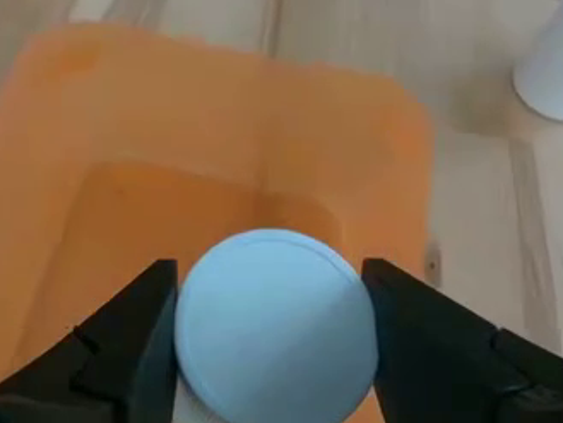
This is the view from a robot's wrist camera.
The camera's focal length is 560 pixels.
range offset the surface at (361,142) behind the white pill bottle near (274,339) (cm) = 15.4
depth of the surface at (281,201) (cm) = 22.6
closer to camera (the surface at (74,372) vs the surface at (231,35)) = surface at (74,372)
sensor-to-surface at (129,244) distance (cm) = 20.9
depth reading for the surface at (271,233) (cm) = 9.7
the surface at (231,35) ↔ the white pill bottle near (274,339) distance (cm) = 20.6
d(the surface at (129,244), the surface at (361,142)) (cm) = 10.8
